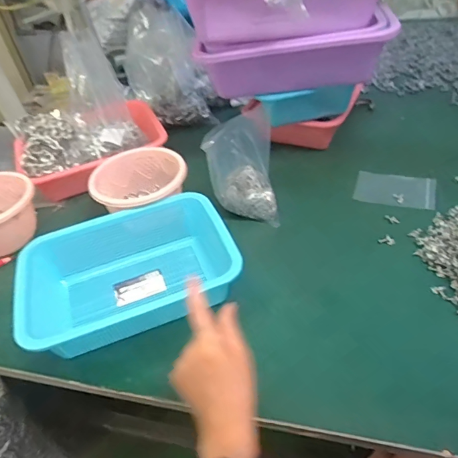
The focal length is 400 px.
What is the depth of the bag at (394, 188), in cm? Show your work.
Edges: (355, 186), (435, 194)
Real size ~ 13.4 cm
Size in the image = sqrt((435 - 355)**2 + (194 - 186)**2) = 80 px
Distance = focal length * real size / size in the image = 400 * 13.4 / 80 = 67.0 cm
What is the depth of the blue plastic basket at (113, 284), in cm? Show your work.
Edges: (12, 335), (240, 251)
Real size ~ 32.3 cm
Size in the image = sqrt((240 - 12)**2 + (335 - 251)**2) = 243 px
Distance = focal length * real size / size in the image = 400 * 32.3 / 243 = 53.2 cm
